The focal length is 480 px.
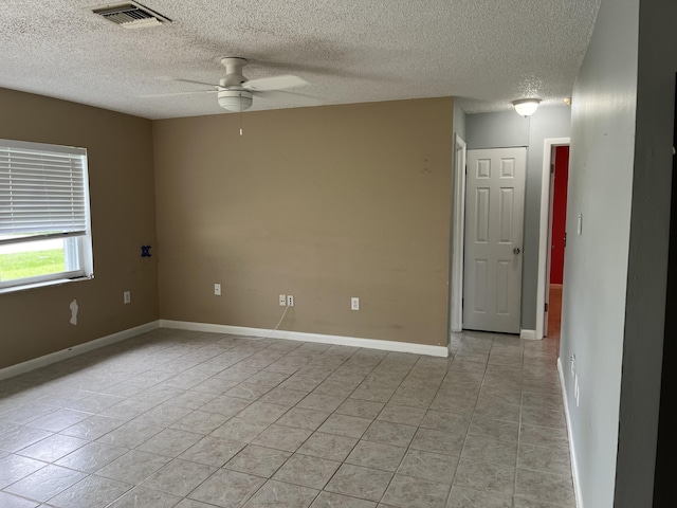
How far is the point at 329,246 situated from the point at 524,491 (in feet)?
9.57

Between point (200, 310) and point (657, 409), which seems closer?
point (657, 409)

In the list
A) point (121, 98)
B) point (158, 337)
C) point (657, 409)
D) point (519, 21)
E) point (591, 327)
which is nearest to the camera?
point (657, 409)

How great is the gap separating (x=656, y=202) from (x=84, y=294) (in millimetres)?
4701

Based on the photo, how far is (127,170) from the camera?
505 centimetres

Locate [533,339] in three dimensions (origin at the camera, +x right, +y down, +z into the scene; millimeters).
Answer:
(2048, 894, 4996)

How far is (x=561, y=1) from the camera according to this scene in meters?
2.22

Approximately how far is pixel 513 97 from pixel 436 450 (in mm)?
3115

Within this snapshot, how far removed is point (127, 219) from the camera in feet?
16.7

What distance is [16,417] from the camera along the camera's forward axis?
3.20 meters

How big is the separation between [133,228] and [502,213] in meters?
3.98

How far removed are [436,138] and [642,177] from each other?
3.16m

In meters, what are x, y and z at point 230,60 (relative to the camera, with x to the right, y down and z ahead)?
(-0.69, -1.23, 3.04)

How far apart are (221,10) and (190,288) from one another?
3.69 m

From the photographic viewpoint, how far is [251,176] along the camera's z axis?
16.5ft

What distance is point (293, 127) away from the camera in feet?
15.8

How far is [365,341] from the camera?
187 inches

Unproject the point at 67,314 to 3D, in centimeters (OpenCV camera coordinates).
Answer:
(-252, 56, 442)

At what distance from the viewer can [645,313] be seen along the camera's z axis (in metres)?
1.28

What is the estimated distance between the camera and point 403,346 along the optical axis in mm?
4590

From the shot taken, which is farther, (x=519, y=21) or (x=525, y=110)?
(x=525, y=110)

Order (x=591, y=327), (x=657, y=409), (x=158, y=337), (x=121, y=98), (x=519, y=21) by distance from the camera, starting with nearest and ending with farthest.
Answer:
(x=657, y=409) < (x=591, y=327) < (x=519, y=21) < (x=121, y=98) < (x=158, y=337)

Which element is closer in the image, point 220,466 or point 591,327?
point 591,327
